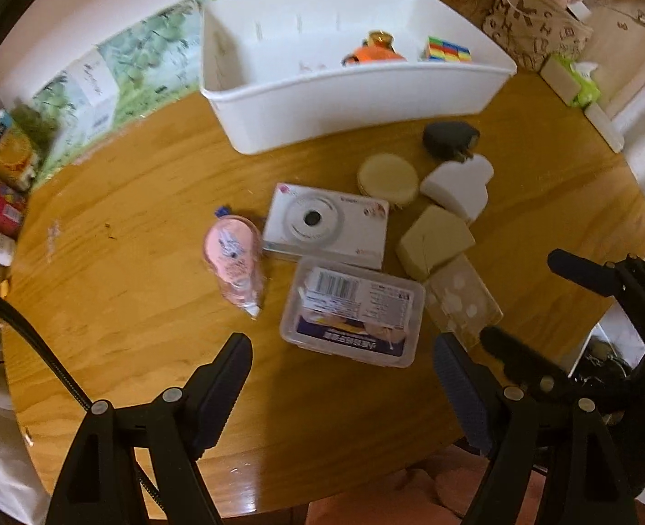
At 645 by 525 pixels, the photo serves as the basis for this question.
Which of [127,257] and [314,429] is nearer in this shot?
[314,429]

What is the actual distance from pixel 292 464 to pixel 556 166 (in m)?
0.445

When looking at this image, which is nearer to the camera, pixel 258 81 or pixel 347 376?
pixel 347 376

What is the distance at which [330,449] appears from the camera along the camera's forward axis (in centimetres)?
17.6

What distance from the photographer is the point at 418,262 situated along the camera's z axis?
0.192m

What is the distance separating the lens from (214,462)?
170mm

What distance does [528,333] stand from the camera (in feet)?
0.655

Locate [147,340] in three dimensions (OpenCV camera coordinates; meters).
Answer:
(-0.148, 0.064, 0.197)

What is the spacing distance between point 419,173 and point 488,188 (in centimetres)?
7.7

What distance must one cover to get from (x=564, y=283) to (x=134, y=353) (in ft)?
1.379

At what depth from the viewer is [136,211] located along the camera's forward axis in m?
0.230

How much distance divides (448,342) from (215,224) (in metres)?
0.181

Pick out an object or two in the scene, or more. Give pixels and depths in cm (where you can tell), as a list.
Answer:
- pink tape dispenser [234,257]: 19.9 cm
- labelled clear box [353,311]
- beige wedge box [435,241]: 19.8 cm
- black charger [451,138]: 22.5 cm
- colourful cube [447,49]: 23.3 cm
- leafy printed sheet [125,71]

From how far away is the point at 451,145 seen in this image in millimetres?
225

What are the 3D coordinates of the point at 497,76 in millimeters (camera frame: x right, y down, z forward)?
(174, -191, 197)

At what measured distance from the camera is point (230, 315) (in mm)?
205

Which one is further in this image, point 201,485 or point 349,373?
point 349,373

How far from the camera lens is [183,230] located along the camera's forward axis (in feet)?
0.736
